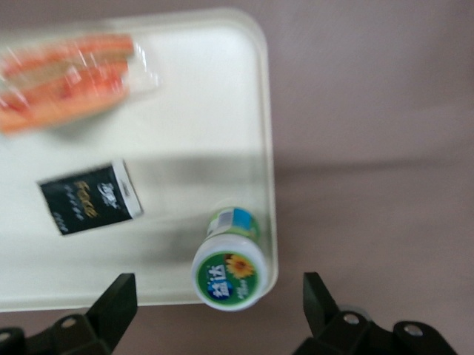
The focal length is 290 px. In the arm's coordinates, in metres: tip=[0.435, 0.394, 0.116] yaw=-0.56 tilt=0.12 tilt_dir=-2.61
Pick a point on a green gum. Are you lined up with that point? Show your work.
Green gum: pixel (227, 276)
Going straight down, the gripper lands at: (231, 234)
Offset right in the image ≈ -0.002 m
Offset up in the image ≈ -0.026 m
Image right, in the arm's axes = (cos(yaw), sin(yaw)) = (cos(-0.56), sin(-0.56)) = (0.847, -0.531)
Image up, in the arm's axes = (-sin(yaw), cos(yaw)) = (0.531, 0.847)
Move = offset right * image right + offset up * image up = -0.002 * (0.847, -0.531) + (-0.026) * (0.531, 0.847) = (-0.015, -0.021) m
New position = tip + move = (0.435, 0.394) + (-0.015, -0.021) = (0.420, 0.373) m
Length of the move = sqrt((-0.015)^2 + (-0.021)^2) = 0.026 m
Lined up (within 0.02 m)? 0.026 >= 0.02, so no
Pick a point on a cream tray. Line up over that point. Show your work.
Cream tray: pixel (185, 97)
Going straight down, the gripper lands at: (231, 234)
Offset right in the image ≈ -0.044 m
Offset up in the image ≈ 0.100 m
Image right, in the arm's axes = (cos(yaw), sin(yaw)) = (cos(-0.56), sin(-0.56)) = (0.847, -0.531)
Image up, in the arm's axes = (-sin(yaw), cos(yaw)) = (0.531, 0.847)
Move = offset right * image right + offset up * image up = -0.044 * (0.847, -0.531) + 0.100 * (0.531, 0.847) = (0.016, 0.108) m
New position = tip + move = (0.435, 0.394) + (0.016, 0.108) = (0.451, 0.502) m
Length of the move = sqrt(0.016^2 + 0.108^2) = 0.109 m
Lined up before the move (within 0.02 m)? 0.109 >= 0.02, so no
